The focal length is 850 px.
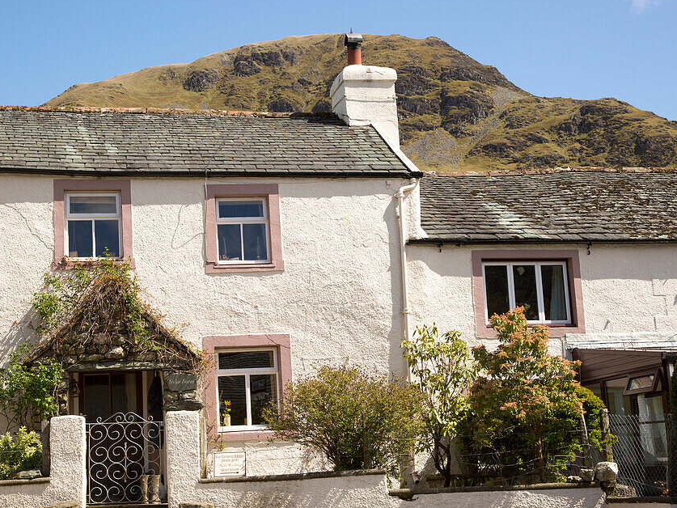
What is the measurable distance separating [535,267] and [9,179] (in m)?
9.73

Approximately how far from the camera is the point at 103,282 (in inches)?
542

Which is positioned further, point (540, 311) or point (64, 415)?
point (540, 311)

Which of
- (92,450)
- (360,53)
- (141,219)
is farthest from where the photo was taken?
(360,53)

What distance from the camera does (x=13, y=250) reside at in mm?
14013

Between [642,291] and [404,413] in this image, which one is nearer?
[404,413]

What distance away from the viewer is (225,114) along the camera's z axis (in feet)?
58.5

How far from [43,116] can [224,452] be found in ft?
25.1

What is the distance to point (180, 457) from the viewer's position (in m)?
11.4

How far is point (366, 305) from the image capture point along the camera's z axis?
590 inches

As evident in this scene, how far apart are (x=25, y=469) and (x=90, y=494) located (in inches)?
40.7

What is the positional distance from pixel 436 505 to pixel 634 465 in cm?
293

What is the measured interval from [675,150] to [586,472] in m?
73.3

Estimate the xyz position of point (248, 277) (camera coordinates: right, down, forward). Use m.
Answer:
(-1.56, 0.40, 14.70)

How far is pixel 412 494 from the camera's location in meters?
11.8

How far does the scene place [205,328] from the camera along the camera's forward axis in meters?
14.3

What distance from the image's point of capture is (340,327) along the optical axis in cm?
1481

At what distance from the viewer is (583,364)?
15.5 meters

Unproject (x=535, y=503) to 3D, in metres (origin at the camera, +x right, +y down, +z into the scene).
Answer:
(2.78, 3.52, 12.05)

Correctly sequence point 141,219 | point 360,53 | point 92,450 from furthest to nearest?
point 360,53, point 141,219, point 92,450

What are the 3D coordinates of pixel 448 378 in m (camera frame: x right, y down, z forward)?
(1.85, 2.09, 14.35)

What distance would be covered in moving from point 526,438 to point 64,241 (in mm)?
8168

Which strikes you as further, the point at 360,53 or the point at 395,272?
the point at 360,53
